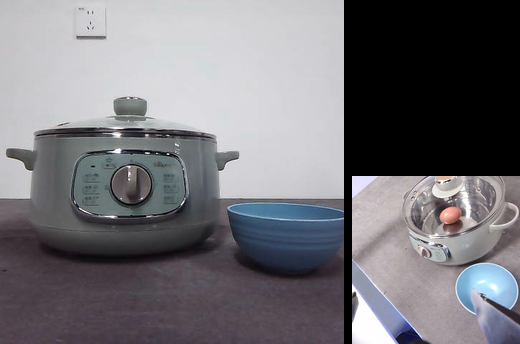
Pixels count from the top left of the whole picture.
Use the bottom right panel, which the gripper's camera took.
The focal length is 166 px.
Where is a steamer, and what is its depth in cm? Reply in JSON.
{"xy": [458, 250], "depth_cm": 36.6}
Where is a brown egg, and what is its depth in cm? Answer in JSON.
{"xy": [450, 215], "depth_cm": 42.4}
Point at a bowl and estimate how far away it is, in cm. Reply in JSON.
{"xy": [487, 287], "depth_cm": 38.4}
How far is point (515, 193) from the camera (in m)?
0.511
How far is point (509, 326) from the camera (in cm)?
8.3
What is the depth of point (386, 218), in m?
0.661
